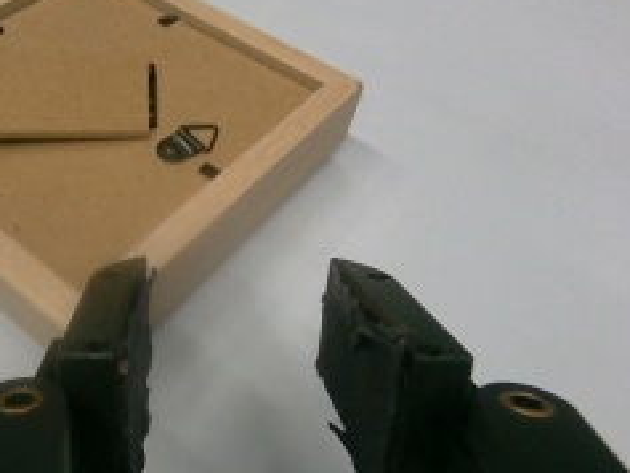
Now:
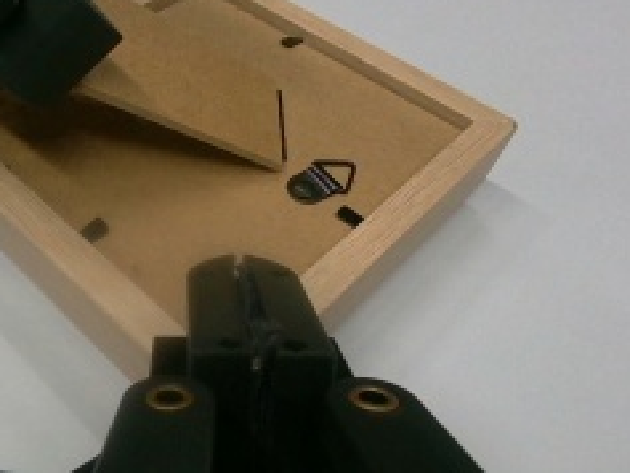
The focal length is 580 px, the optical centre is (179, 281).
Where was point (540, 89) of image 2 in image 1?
[405, 55]
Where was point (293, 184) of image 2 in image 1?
[162, 147]
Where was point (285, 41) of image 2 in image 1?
[162, 19]
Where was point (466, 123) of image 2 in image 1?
[317, 86]
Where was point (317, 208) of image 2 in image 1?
[183, 166]
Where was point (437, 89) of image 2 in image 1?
[294, 56]
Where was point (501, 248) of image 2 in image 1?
[361, 197]
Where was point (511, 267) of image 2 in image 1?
[369, 212]
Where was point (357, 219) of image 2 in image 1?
[215, 173]
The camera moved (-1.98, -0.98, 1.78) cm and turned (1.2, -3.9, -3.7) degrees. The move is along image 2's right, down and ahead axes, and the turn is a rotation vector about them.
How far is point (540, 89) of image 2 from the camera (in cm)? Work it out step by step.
In image 1: (405, 55)
Lens distortion: small
Corrected for the turn = (405, 55) rotated by (-1.2, 3.9, 3.7) degrees = (464, 79)
Shift in x = 464 - 540 = -76 px
Pixels from centre = 464 - 179 = 285 px
Depth = (focal length · move right - pixels from centre · move ahead) / shift = (580 · (-1.98) - 285 · 1.78) / (-76) = (-1148.4 - 507.3) / (-76) = -1655.7 / (-76) = 21.8 cm
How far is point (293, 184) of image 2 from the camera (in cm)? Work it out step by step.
In image 1: (162, 147)
Lens distortion: small
Corrected for the turn = (162, 147) rotated by (-1.2, 3.9, 3.7) degrees = (210, 160)
Shift in x = 210 - 293 = -83 px
Pixels from centre = 210 - 179 = 31 px
Depth = (focal length · move right - pixels from centre · move ahead) / shift = (580 · (-1.98) - 31 · 1.78) / (-83) = (-1148.4 - 55.18) / (-83) = -1203.58 / (-83) = 14.5 cm
